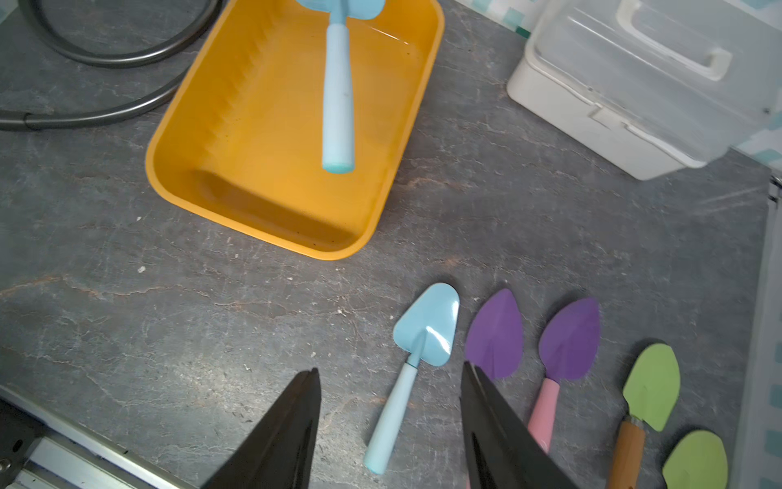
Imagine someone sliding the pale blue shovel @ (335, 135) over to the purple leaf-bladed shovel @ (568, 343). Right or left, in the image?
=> right
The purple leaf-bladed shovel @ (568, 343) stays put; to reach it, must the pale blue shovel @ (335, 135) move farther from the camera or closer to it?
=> farther
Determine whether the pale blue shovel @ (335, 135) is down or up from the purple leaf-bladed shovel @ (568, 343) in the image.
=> up
